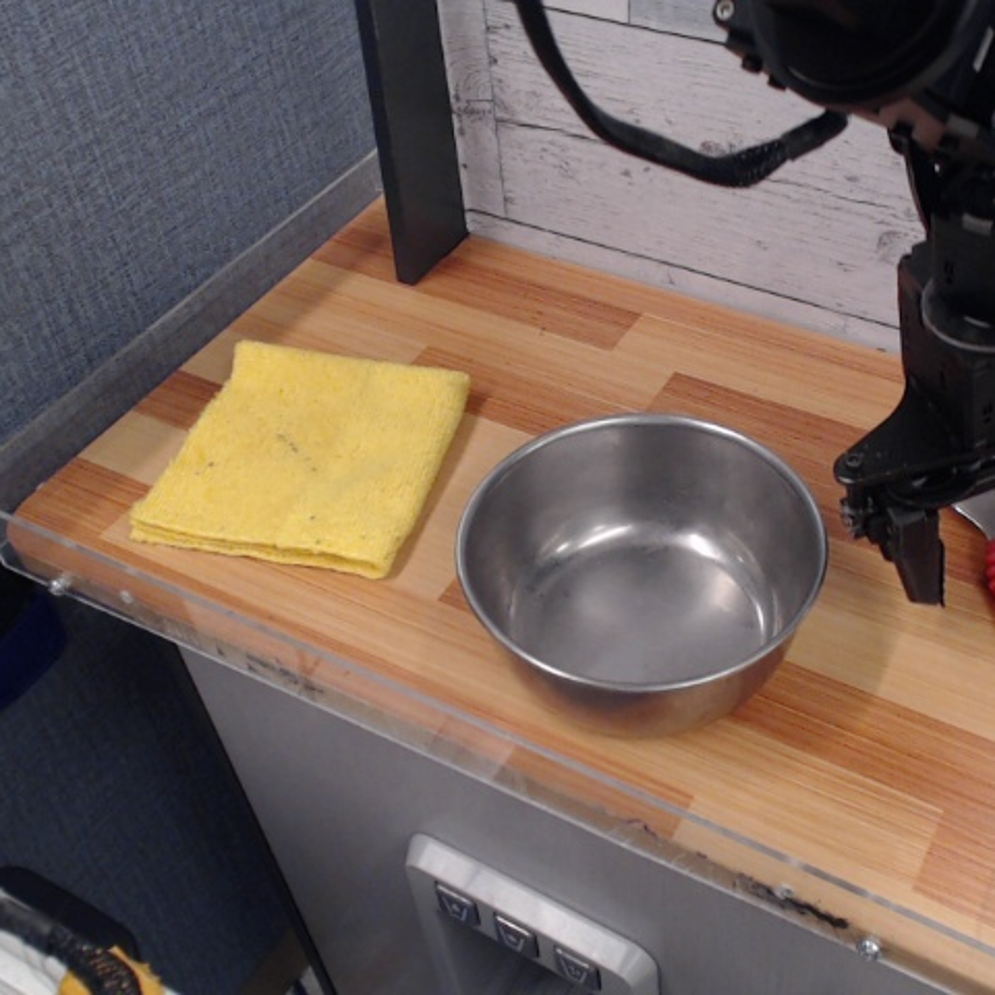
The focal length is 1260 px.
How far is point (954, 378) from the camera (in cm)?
36.0
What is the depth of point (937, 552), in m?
0.39
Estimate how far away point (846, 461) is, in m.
0.38
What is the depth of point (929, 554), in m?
0.39
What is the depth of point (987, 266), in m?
0.33
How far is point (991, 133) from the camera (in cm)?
26.7
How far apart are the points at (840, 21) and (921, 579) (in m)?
0.22
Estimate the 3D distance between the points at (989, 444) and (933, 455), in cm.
1.6
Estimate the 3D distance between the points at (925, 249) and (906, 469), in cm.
6.5
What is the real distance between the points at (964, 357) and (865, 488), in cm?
5.4
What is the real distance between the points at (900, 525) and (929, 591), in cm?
3.9
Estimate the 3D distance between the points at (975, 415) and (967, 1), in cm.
15.4
